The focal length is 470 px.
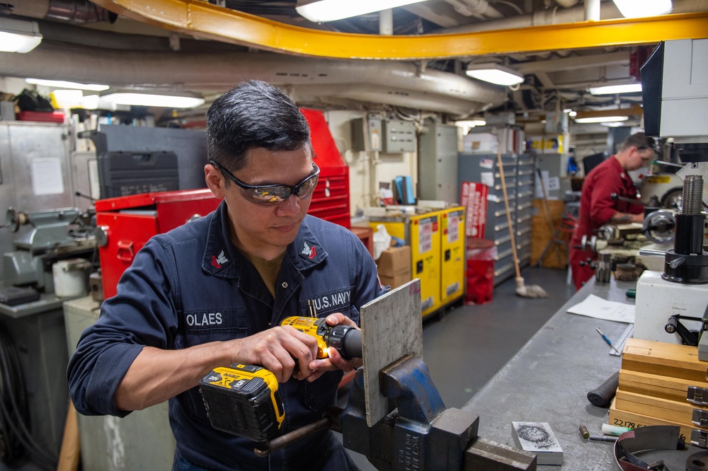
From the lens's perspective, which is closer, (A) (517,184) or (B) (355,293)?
(B) (355,293)

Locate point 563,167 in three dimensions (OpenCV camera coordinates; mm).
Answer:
(2922, -954, 6602)

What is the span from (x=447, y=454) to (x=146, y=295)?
681mm

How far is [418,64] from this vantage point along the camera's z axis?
3.79 metres

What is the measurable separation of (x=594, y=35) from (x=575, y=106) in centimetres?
482

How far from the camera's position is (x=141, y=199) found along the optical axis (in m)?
1.92

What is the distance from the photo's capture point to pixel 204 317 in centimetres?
110

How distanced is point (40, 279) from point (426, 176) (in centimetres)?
396

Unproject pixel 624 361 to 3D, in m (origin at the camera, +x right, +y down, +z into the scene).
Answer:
(0.69, 0.32, 1.21)

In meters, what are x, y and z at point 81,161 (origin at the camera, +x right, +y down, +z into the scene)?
(-2.04, -0.55, 3.53)

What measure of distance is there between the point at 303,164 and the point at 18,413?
8.22ft

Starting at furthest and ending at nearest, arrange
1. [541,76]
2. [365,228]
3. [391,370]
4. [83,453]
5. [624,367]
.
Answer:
1. [541,76]
2. [365,228]
3. [83,453]
4. [624,367]
5. [391,370]

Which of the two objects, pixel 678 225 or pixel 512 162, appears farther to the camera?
pixel 512 162

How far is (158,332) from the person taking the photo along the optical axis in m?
1.02

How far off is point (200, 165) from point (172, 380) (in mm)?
2177

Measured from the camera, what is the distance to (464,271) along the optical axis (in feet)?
16.4

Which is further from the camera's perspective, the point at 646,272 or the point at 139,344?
the point at 646,272

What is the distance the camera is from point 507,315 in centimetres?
464

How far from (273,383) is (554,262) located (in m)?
6.56

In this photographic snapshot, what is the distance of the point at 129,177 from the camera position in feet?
7.89

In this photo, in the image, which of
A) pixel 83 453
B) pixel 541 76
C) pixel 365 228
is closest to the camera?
pixel 83 453

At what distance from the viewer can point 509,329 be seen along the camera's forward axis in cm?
425

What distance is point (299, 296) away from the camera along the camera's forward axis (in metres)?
1.17
